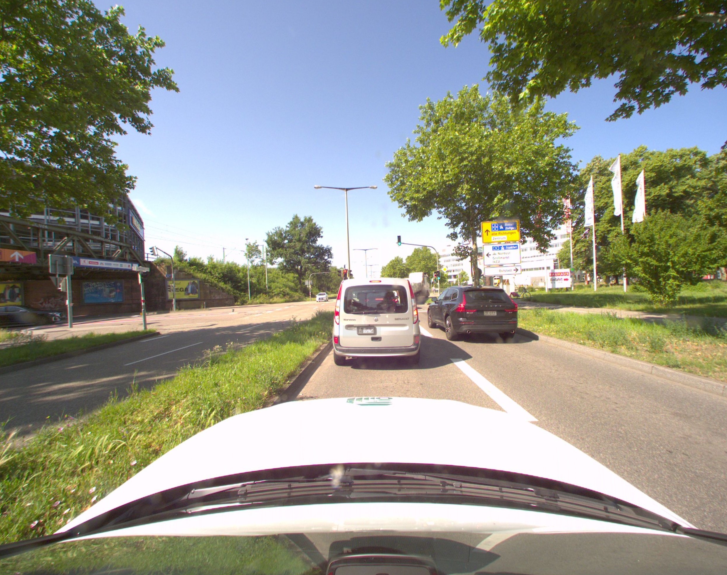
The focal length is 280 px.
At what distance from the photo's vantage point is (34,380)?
243 inches

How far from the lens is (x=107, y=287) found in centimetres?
3510

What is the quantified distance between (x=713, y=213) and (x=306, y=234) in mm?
65028

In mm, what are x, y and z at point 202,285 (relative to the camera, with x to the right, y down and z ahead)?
(-22939, -332, 40612)

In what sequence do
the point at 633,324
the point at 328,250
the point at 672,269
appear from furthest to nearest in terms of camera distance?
the point at 328,250 > the point at 672,269 > the point at 633,324

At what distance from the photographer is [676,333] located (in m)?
7.26

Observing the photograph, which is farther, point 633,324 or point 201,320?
point 201,320

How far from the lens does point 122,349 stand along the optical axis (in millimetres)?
9864

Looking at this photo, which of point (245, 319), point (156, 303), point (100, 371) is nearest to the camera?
point (100, 371)

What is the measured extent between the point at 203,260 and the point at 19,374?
4394cm

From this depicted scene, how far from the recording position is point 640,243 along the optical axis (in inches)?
564

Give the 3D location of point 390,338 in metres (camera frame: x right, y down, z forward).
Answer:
(0.51, 0.95, 5.38)

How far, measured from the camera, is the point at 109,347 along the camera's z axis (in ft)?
33.8

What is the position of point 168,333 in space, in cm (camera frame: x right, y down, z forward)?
(-980, 225, 1433)

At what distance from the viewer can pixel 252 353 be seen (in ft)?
20.1

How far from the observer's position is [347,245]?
951 inches

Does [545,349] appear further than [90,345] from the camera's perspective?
No

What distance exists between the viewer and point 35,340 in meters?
8.61

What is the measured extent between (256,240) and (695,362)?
5928cm

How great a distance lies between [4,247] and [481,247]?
123 feet

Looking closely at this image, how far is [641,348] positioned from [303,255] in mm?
69412

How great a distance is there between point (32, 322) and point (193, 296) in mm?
17903

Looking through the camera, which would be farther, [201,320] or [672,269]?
[201,320]
